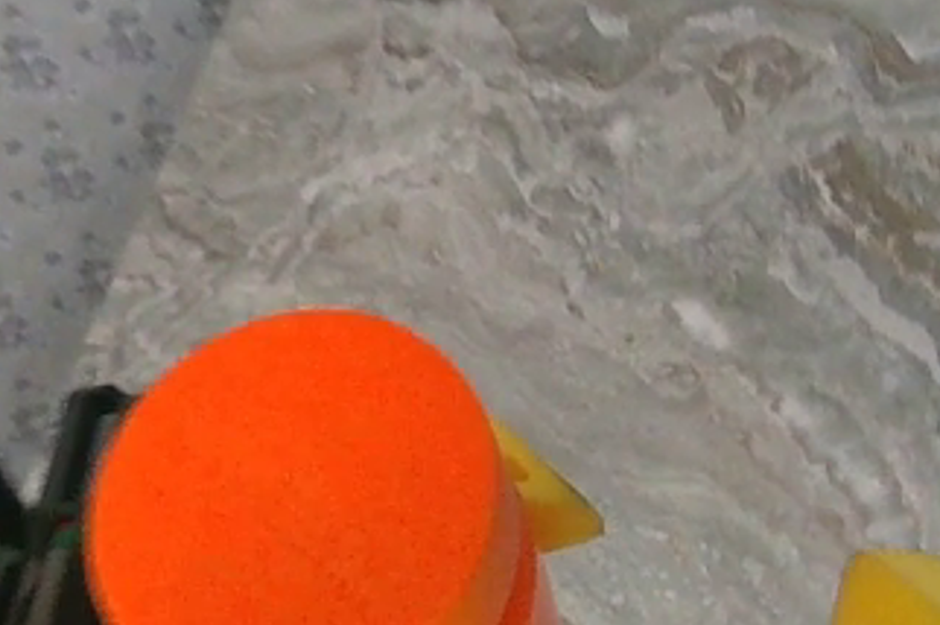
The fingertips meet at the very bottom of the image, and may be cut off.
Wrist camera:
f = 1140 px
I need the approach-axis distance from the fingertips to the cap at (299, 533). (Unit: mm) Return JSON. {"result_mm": 29}
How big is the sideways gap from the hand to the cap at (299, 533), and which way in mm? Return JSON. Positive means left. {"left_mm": 6}
